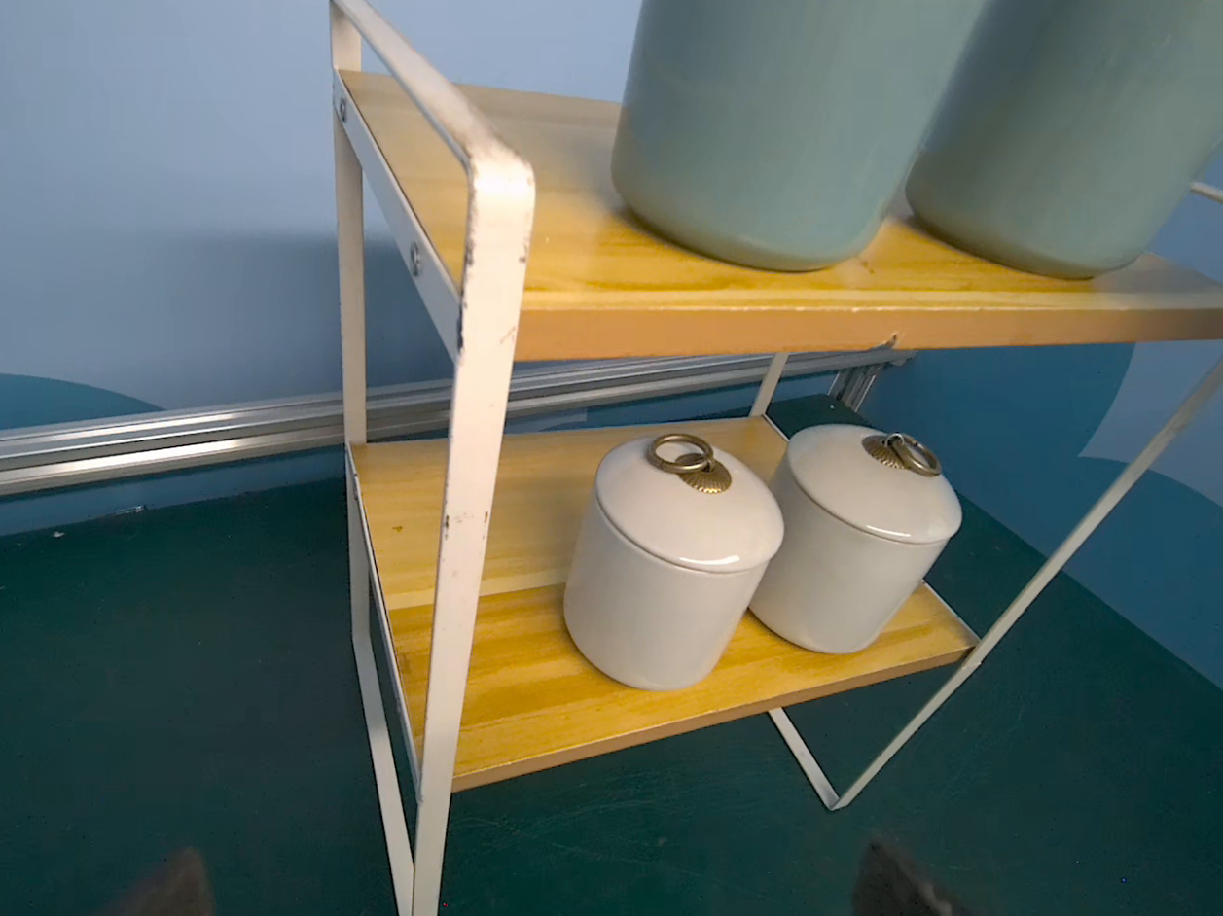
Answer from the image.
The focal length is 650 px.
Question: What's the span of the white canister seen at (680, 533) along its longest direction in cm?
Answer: 9.5 centimetres

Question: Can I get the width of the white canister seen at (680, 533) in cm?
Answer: 6.7 centimetres

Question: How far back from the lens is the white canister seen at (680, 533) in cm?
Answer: 23.0 centimetres

